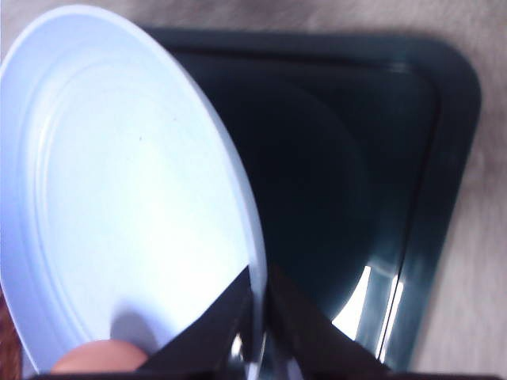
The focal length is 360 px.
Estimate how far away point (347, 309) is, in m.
0.15
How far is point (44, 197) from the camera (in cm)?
20.9
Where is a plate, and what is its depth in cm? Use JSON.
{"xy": [131, 225], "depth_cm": 17.3}
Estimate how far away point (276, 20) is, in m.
0.16
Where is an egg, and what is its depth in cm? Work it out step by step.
Position in the image: (112, 355)
Endpoints: (62, 357), (146, 355)
Apparent size = sqrt((146 - 62)**2 + (357 - 355)**2) = 84 px
Real size ~ 4.4 cm
Distance from the camera = focal length * real size / apparent size = 360 * 4.4 / 84 = 18.9 cm
